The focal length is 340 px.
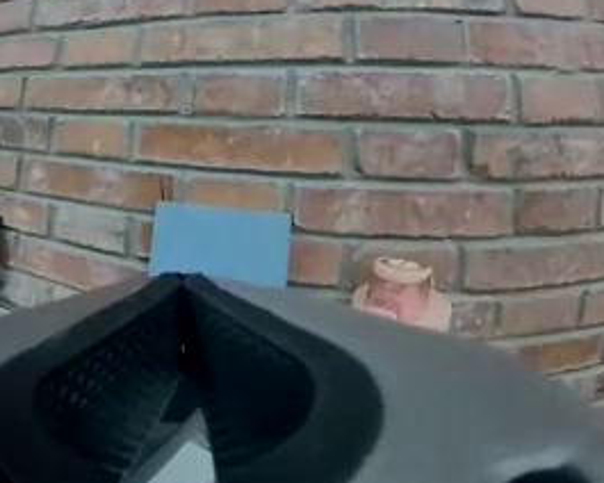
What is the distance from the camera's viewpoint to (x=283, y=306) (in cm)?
10.4

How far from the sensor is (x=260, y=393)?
0.298 ft

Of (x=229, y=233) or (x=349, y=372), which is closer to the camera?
(x=349, y=372)

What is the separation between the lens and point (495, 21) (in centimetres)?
32.3

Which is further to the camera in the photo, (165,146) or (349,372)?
(165,146)

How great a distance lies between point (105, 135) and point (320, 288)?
0.983ft

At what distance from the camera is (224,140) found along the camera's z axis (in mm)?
351

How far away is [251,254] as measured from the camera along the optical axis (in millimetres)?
357

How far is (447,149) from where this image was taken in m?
0.360

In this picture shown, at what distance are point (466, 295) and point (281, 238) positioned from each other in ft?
0.709

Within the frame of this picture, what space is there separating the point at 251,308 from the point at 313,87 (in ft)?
0.971

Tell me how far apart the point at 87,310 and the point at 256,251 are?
0.273 metres

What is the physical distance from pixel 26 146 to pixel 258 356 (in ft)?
1.483

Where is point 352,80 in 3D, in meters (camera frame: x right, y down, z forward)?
(0.058, -0.158, 0.337)

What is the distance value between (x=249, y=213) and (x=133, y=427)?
27.2cm

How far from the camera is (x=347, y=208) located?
374mm

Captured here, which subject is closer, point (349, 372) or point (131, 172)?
point (349, 372)

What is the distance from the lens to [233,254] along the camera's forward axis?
35.8 centimetres

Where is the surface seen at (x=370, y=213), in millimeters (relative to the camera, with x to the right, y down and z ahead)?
(70, -28, 376)

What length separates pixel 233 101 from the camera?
0.340 m

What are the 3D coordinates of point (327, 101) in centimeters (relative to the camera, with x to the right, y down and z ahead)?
(3.1, -13.9, 34.3)
